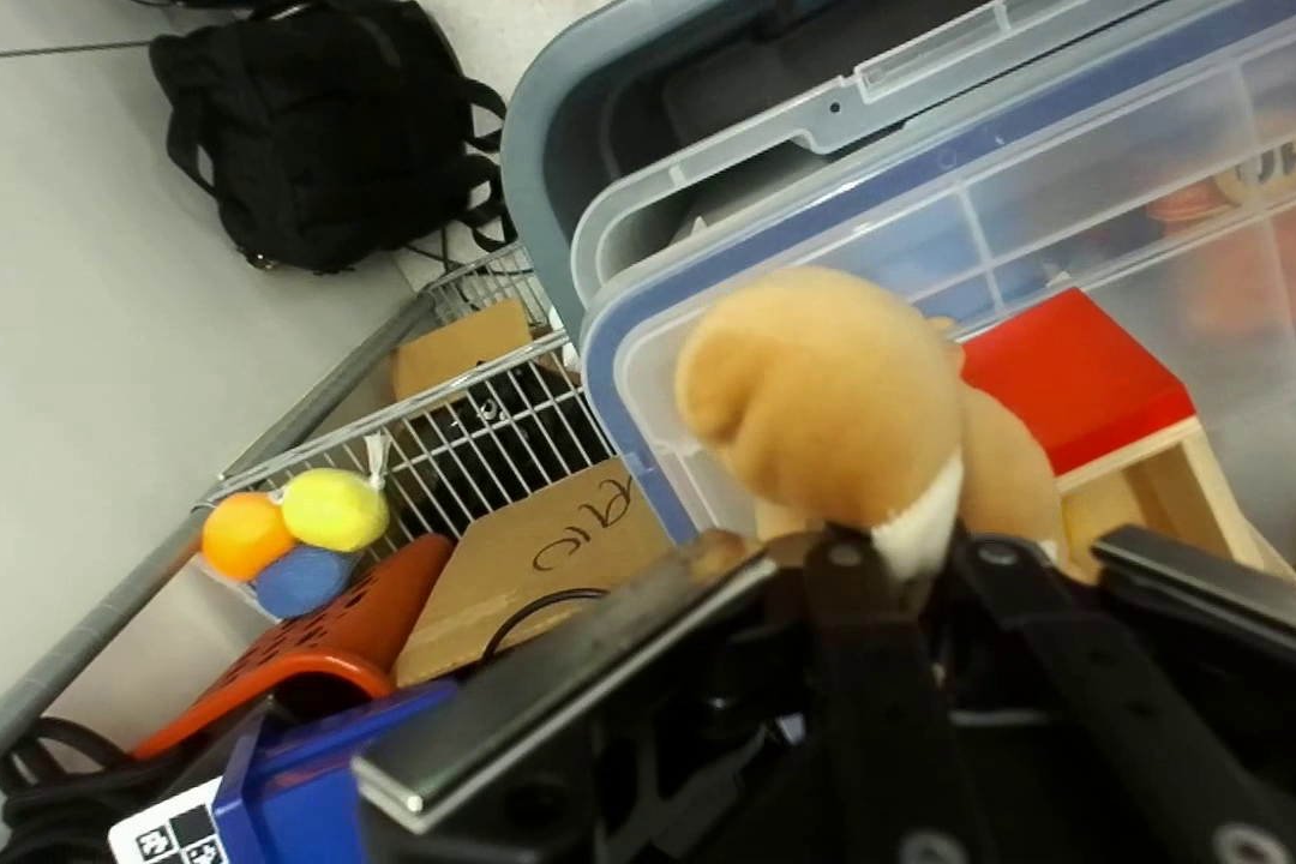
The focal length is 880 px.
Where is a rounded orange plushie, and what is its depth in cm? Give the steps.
Location: (249, 538)
Edge pixels: (219, 502), (267, 565)
Size in the image = sqrt((267 - 219)^2 + (565 - 502)^2) = 79 px
Actual size: about 6.4 cm
Distance = focal length * actual size / size in the image = 880 * 6.4 / 79 = 71.3 cm
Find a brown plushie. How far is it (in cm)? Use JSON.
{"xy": [829, 406], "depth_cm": 14.4}
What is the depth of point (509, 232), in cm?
131.2
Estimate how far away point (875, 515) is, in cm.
14.2
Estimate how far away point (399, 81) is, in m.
1.075
